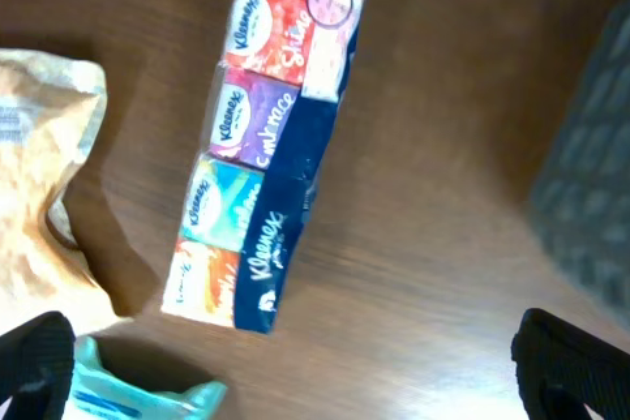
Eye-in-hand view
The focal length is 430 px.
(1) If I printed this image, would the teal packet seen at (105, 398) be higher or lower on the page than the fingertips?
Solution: Lower.
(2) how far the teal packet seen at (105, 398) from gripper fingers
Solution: 27.7 cm.
